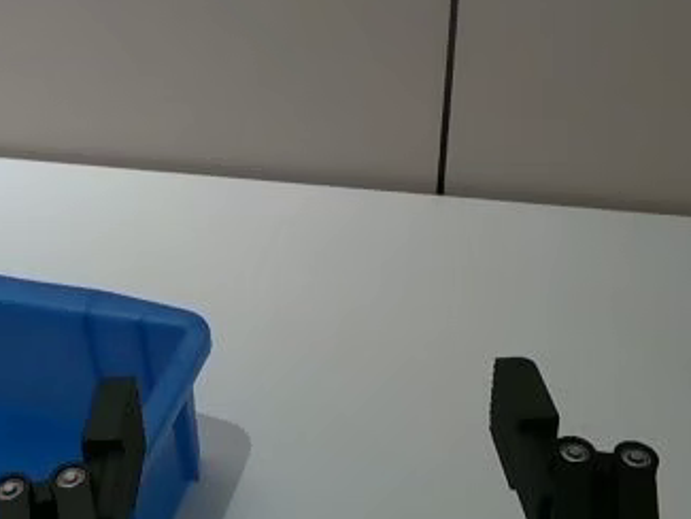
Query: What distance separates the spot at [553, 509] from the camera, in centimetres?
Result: 14.9 cm
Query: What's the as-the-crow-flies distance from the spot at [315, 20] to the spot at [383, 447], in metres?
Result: 0.241 m
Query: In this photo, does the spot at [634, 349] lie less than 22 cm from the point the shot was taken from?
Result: no
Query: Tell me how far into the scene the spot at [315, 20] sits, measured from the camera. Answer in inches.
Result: 18.5 in
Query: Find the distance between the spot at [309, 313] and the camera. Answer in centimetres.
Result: 43.5 cm
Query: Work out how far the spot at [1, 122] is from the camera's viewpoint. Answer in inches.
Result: 21.4 in
